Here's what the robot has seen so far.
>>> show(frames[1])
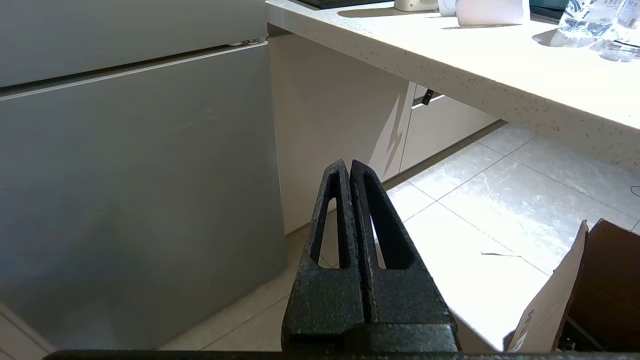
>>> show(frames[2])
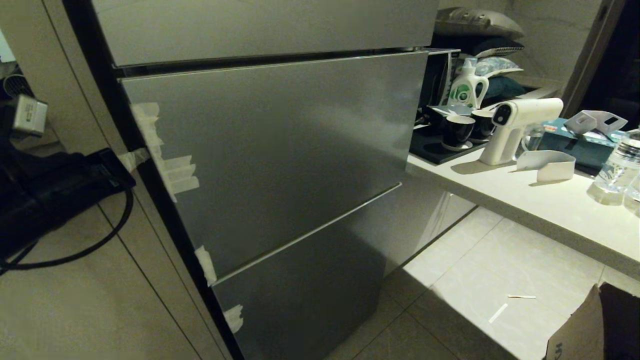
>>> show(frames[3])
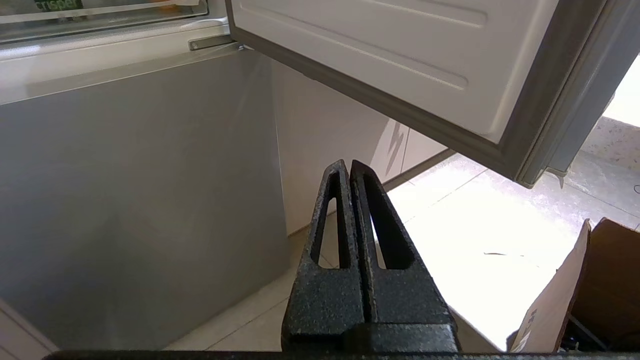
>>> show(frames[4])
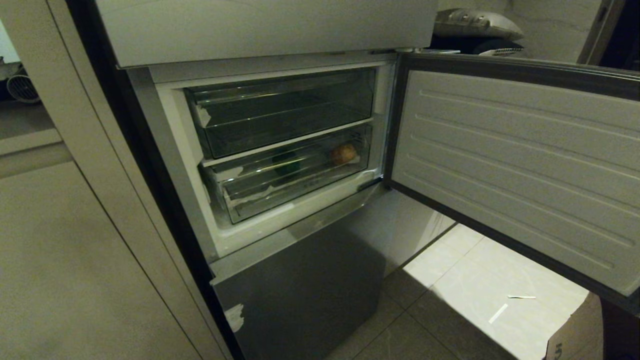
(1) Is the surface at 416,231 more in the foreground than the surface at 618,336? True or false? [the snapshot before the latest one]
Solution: false
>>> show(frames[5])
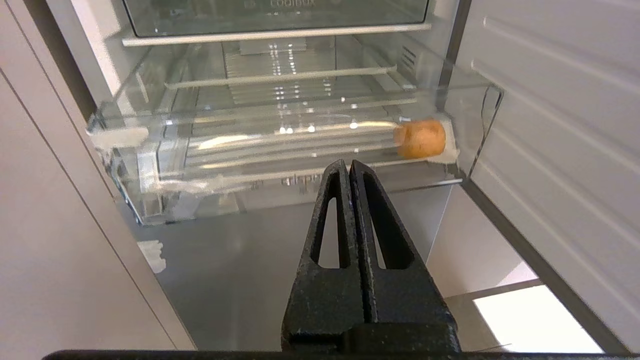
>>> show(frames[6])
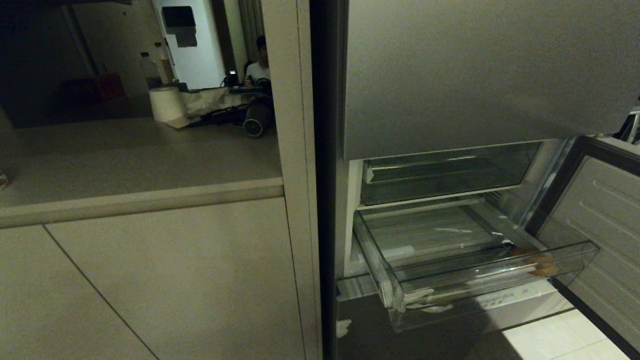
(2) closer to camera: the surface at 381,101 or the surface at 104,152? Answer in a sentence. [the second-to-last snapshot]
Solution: The surface at 104,152 sits closer.
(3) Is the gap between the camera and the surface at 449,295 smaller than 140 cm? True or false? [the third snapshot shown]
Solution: true
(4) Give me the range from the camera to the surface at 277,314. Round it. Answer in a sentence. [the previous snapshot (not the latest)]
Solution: It's roughly 76 cm from the lens.
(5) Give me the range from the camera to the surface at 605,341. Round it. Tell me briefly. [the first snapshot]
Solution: Approximately 76 cm.
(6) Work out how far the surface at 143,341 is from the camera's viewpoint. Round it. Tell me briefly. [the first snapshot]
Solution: 81 cm, roughly.
